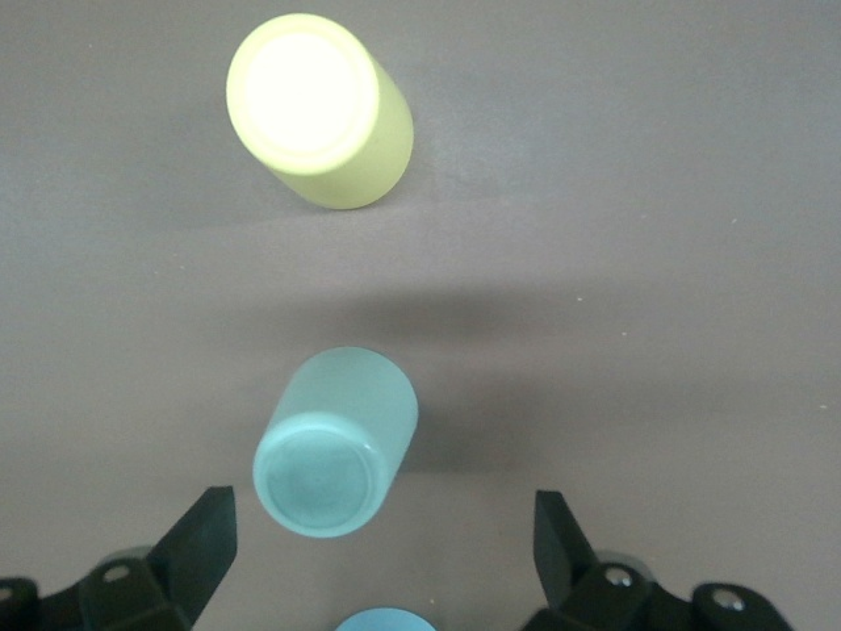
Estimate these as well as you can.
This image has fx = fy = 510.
TCP proximity winner the yellow cup located at (317,111) vs the light blue cup located at (334,443): The light blue cup.
